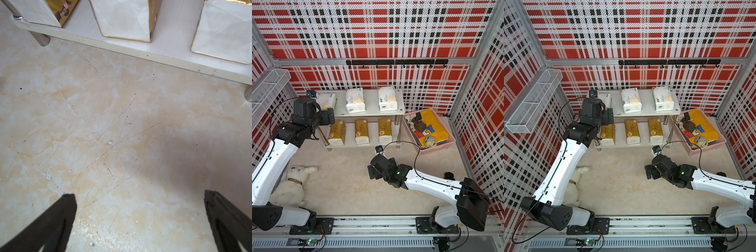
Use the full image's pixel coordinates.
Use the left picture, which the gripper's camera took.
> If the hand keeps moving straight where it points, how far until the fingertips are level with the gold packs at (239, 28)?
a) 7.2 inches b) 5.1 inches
b
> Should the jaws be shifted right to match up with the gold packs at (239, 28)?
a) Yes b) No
a
